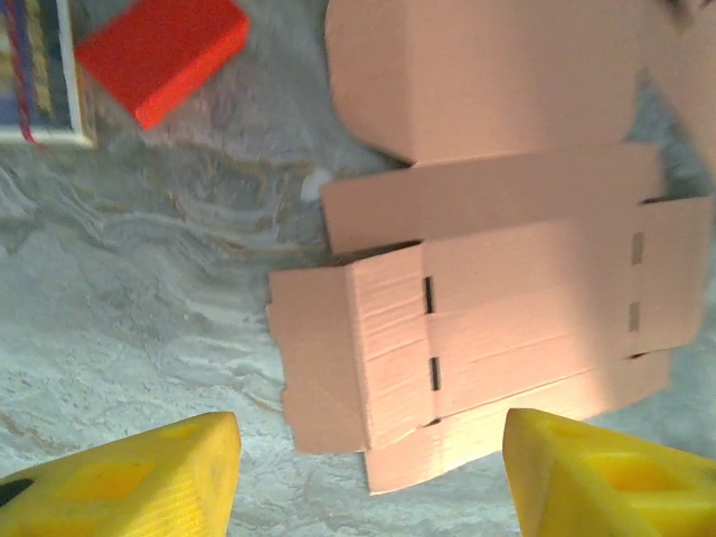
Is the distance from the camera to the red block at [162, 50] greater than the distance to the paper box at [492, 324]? no
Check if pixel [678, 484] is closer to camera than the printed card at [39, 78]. yes
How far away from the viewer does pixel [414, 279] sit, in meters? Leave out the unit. 0.221
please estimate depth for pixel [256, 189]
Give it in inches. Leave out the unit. 8.2
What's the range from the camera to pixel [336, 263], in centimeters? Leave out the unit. 22.5
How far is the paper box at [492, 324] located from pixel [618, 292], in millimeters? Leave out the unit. 97
